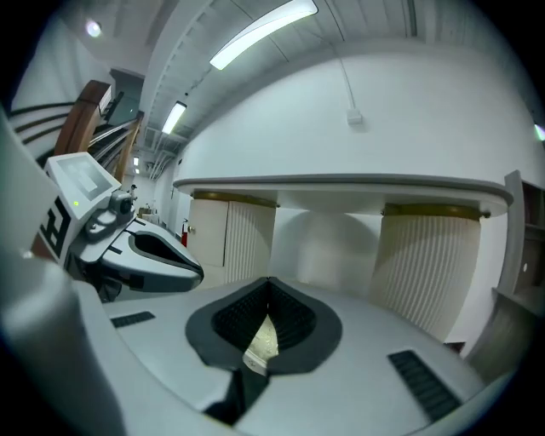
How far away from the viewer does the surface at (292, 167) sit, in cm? 83.7 cm
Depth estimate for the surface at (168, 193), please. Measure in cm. 330.7 cm
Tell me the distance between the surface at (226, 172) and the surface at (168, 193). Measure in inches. 131.1 in
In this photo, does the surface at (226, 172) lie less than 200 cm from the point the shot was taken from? yes
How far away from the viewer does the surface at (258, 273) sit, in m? 0.491 m
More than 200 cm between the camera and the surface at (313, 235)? no
